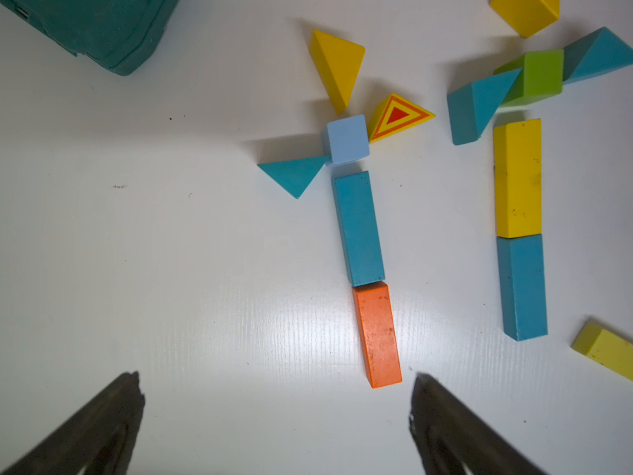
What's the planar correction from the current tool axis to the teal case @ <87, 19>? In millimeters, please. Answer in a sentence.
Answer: In the tool frame, pointing the fingers straight at the teal case @ <87, 19> calls for a shift of 121 mm to the left and 122 mm up.
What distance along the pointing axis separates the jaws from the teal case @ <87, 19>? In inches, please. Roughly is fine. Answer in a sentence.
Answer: Only counting the approach direction, the teal case @ <87, 19> is forward of the fingertip plane by 6 in.
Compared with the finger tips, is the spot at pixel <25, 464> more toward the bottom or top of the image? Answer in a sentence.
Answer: The spot at pixel <25, 464> is nearer the bottom of the image than the finger tips.
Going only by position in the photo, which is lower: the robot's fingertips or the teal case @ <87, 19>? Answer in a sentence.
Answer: The robot's fingertips are lower in the photo.
